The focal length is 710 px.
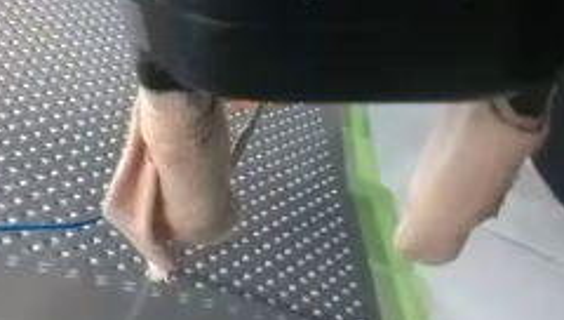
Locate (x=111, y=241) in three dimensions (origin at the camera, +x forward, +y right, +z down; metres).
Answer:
(0.541, -0.129, 0.062)

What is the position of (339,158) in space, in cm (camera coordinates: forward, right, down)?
(76.5, 6.2, -0.1)

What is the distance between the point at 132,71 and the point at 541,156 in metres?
0.587

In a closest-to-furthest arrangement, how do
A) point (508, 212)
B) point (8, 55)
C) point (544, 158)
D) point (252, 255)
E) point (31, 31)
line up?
point (252, 255) → point (8, 55) → point (31, 31) → point (508, 212) → point (544, 158)

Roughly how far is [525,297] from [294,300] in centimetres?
28.0

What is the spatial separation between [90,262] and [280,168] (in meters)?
0.240

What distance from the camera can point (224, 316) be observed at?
1.724ft

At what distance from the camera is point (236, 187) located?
25.68 inches

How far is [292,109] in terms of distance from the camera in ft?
2.612

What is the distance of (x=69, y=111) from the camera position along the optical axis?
0.634 meters

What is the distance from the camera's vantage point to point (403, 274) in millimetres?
664

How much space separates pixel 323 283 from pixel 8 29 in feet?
1.250

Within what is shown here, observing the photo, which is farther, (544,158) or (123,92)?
(544,158)

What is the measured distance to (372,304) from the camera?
24.16 inches

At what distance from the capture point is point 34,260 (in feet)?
1.635

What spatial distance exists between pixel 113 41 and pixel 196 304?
33.5 centimetres

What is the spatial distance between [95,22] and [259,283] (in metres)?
0.354

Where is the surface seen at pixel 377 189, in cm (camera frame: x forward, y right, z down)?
(75.1, 10.0, 3.1)

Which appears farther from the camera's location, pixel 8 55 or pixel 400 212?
pixel 400 212

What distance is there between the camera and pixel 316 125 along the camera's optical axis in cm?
79.2

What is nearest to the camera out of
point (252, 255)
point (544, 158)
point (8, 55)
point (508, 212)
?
point (252, 255)

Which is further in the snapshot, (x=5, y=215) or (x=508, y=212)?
(x=508, y=212)

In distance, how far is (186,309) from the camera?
51.9cm
